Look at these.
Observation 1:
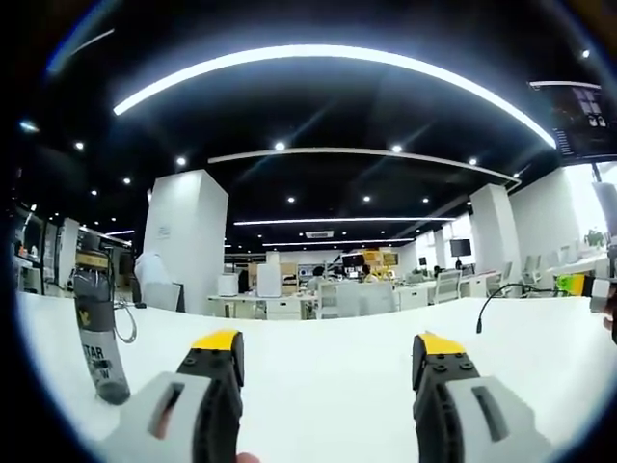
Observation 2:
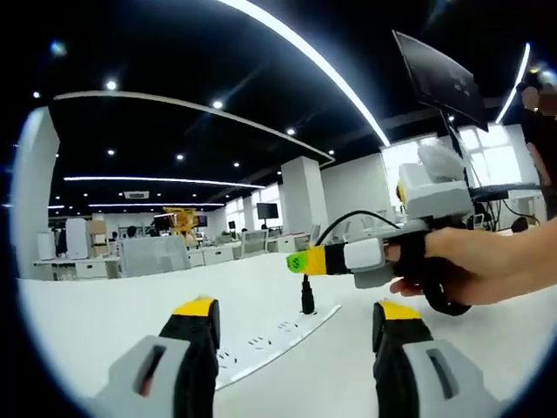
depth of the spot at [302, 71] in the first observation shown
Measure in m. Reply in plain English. The spot at [302, 71] in the first observation shown is at a depth of 1.66 m.
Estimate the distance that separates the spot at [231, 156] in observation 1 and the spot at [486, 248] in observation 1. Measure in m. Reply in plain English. The distance separating the spot at [231, 156] in observation 1 and the spot at [486, 248] in observation 1 is roughly 5.15 m.
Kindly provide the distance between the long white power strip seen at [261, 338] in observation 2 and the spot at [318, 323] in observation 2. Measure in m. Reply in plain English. Going straight from the long white power strip seen at [261, 338] in observation 2 to the spot at [318, 323] in observation 2 covers 0.07 m.
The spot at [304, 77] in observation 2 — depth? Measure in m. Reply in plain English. The camera sees the spot at [304, 77] in observation 2 at a depth of 2.16 m.
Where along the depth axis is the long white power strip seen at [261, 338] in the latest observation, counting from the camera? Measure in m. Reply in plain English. The estimated depth of the long white power strip seen at [261, 338] in the latest observation from the camera is 0.17 m.
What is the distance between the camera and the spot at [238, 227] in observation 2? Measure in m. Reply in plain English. The estimated depth of the spot at [238, 227] in observation 2 from the camera is 6.04 m.
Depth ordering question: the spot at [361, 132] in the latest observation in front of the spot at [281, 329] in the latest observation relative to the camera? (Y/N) N
